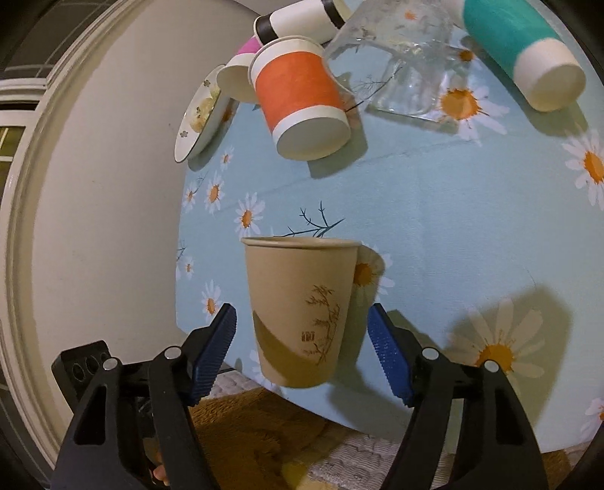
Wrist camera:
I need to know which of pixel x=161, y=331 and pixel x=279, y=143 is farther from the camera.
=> Pixel x=161, y=331 is more distant.
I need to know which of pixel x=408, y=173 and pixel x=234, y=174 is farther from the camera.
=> Pixel x=234, y=174 is more distant.
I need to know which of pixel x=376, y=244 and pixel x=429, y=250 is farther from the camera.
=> Pixel x=376, y=244 is more distant.
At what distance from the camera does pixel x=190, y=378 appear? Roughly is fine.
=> Looks like 7 centimetres.
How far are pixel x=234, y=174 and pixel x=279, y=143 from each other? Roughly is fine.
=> approx 15 centimetres
